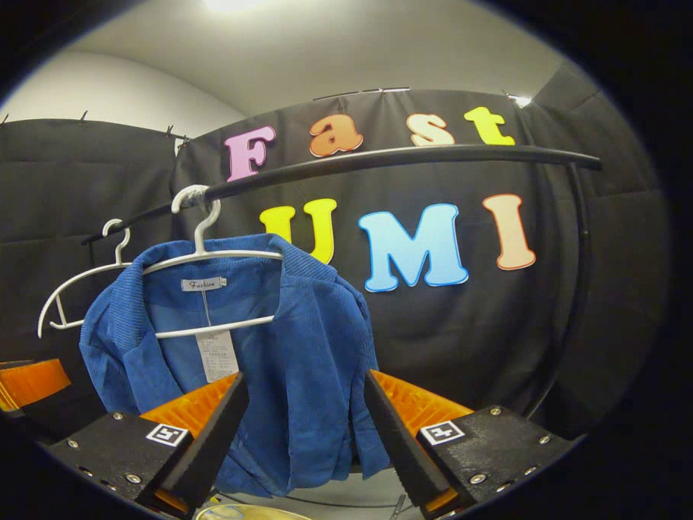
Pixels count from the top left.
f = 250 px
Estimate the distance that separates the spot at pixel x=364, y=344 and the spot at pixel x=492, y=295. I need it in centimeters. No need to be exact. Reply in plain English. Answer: Close to 66 cm.
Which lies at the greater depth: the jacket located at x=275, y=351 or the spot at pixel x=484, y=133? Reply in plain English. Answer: It would be the spot at pixel x=484, y=133.
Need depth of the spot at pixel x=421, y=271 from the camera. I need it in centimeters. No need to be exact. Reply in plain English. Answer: Roughly 80 cm.
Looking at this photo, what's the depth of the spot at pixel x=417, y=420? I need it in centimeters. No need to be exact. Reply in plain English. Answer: Depth: 8 cm.
